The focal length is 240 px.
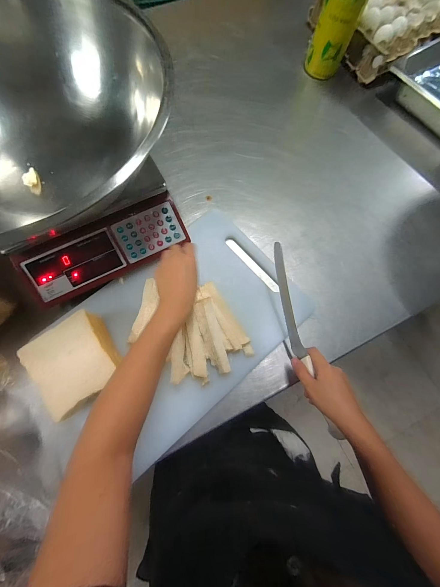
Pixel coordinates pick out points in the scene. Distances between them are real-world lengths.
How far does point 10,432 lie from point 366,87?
1.101 m

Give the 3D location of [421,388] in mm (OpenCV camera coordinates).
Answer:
(1061, 499, 1274)

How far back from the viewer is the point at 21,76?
0.389 meters

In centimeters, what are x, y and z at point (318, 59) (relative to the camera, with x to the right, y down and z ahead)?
(25.0, -59.7, 61.7)

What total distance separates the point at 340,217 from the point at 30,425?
0.729m

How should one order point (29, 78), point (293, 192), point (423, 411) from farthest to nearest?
point (423, 411), point (293, 192), point (29, 78)

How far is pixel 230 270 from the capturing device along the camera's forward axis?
49.0cm

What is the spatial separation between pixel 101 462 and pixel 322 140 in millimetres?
754

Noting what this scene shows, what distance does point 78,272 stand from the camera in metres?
0.449

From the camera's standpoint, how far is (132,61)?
1.144 ft

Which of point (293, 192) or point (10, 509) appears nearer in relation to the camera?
point (10, 509)

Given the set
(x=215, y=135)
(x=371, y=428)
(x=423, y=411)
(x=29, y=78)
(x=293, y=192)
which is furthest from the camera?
(x=423, y=411)

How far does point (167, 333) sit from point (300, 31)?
39.40 inches

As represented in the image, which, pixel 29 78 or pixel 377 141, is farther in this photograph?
pixel 377 141

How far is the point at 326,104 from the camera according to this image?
66.1 centimetres

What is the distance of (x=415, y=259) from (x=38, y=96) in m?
0.767

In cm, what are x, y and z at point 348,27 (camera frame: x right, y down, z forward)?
(29.3, -60.5, 55.2)

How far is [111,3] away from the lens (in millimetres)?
315

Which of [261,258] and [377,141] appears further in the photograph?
[377,141]

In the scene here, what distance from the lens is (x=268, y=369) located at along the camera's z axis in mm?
449

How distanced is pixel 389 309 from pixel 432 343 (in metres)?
1.123

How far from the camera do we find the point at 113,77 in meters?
0.377

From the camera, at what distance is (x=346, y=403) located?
0.342 metres
